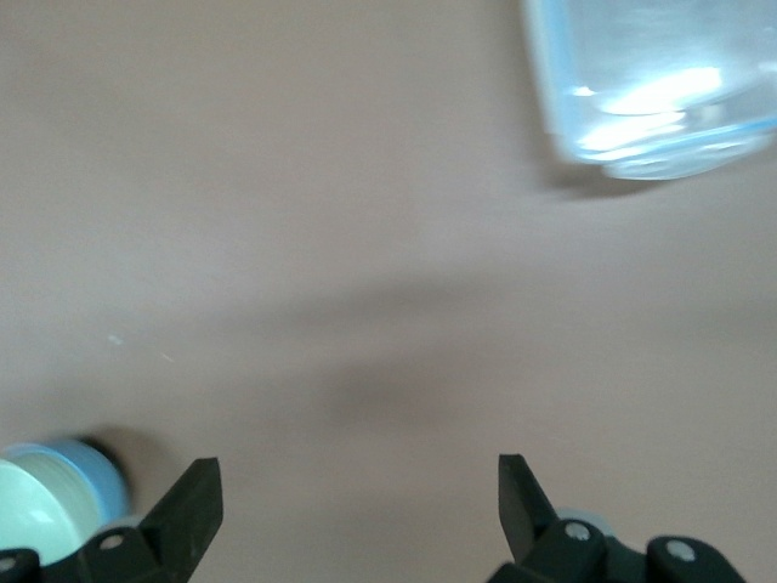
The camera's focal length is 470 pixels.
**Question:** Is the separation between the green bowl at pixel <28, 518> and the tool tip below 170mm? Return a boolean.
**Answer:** False

